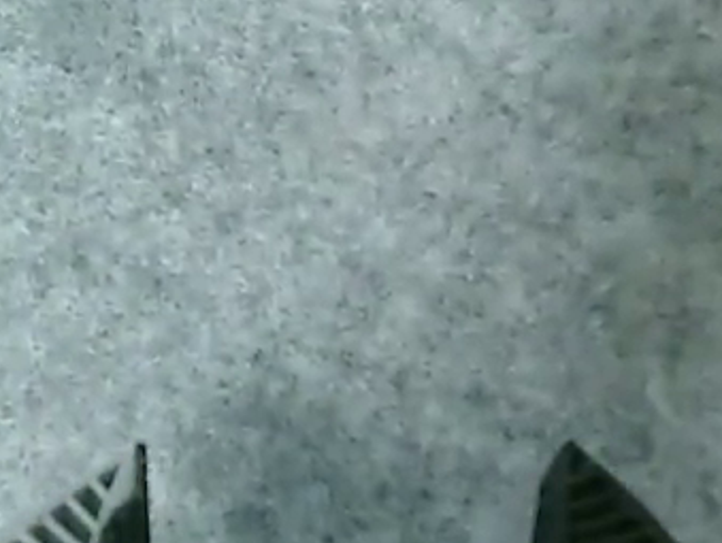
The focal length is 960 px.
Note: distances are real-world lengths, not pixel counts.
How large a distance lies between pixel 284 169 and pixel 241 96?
0.012 m

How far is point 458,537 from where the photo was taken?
13.9 centimetres

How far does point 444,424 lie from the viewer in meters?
0.140

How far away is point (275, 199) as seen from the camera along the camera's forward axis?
0.459 feet

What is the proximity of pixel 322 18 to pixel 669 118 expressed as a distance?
52mm

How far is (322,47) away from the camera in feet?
0.468

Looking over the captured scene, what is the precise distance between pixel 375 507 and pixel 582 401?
3.3 centimetres

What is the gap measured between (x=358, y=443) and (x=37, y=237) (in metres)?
0.055

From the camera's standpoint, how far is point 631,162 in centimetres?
14.6

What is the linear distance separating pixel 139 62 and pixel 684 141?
80mm

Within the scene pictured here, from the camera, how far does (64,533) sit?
0.324 feet

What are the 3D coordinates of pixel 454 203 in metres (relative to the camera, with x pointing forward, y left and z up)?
(0.143, -0.013, 0.010)

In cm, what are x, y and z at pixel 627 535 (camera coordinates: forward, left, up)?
(10.0, -2.6, -2.6)

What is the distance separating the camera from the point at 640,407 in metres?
0.143

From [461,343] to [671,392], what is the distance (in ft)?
0.101

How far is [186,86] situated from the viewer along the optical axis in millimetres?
140

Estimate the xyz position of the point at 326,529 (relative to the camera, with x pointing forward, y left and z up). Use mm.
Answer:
(137, 5, -37)

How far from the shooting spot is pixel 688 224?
14.6 centimetres
